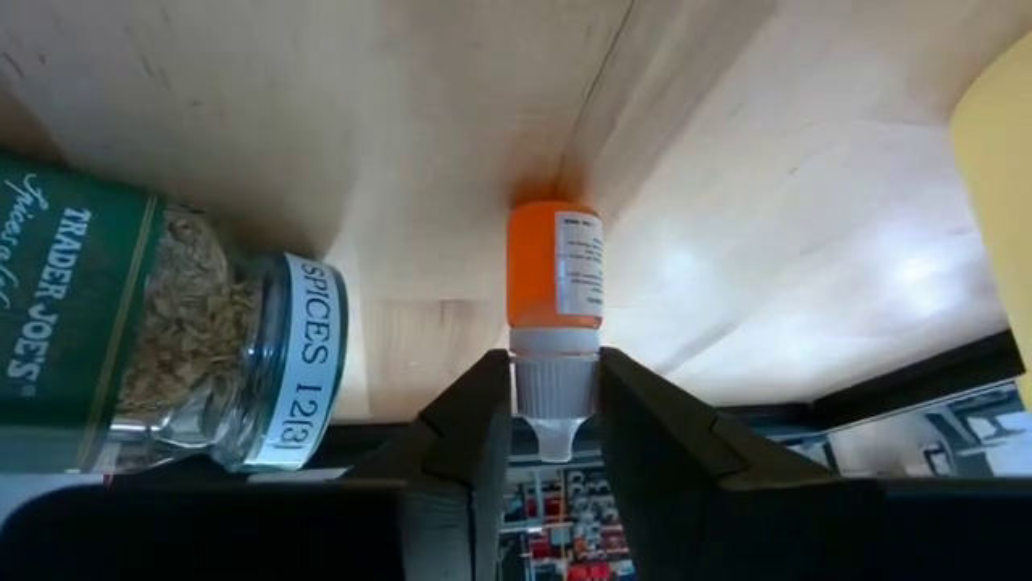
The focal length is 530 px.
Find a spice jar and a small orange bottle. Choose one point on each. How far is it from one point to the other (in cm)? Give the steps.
Spice jar: pixel (173, 333), depth: about 8.5 cm
Small orange bottle: pixel (553, 268), depth: about 9.7 cm
Difference across the image: about 6.4 cm
Depth difference = 9.7 - 8.5 = 1.2 cm
Total distance = sqrt(difference across the image^2 + depth difference^2) = sqrt(6.4^2 + 1.2^2) = 6.5 cm
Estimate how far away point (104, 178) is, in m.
0.086
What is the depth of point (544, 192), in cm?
10.5
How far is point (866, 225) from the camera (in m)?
0.132
